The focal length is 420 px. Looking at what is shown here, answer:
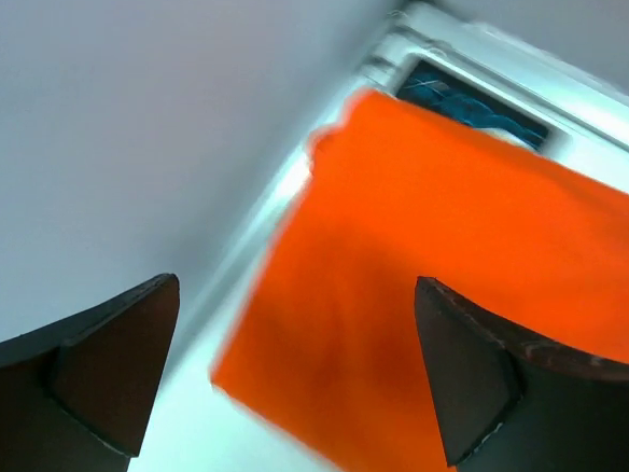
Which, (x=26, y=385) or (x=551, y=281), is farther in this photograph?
(x=551, y=281)

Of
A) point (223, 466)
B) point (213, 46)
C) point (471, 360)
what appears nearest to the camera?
point (471, 360)

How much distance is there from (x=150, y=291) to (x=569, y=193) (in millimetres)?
243

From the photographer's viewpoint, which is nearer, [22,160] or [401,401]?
[22,160]

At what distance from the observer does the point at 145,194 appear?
240 mm

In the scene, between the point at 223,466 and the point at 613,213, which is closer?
the point at 613,213

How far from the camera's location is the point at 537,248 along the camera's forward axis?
254 millimetres

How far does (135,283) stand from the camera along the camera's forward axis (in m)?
0.288

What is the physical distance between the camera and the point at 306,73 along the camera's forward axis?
290 mm

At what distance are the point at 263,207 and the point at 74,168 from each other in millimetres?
143

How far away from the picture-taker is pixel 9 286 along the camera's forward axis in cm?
20.3

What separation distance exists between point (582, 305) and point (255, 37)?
0.240 meters

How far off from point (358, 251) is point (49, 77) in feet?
0.619

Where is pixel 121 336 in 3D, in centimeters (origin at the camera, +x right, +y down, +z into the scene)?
(-4.9, 2.6, 10.6)

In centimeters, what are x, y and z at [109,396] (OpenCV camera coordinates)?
(-4.9, 3.9, 10.0)

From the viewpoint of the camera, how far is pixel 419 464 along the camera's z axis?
249 mm

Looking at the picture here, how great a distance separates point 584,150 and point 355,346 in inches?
7.43

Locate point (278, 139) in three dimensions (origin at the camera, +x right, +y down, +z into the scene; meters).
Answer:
(-0.026, -0.070, 0.307)

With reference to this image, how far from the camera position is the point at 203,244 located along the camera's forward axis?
0.317 m

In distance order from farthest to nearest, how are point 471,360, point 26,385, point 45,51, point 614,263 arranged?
point 614,263
point 45,51
point 471,360
point 26,385

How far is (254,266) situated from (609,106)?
25.3cm

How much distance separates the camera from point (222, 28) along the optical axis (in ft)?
0.681

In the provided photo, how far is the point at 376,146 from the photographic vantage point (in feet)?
0.936
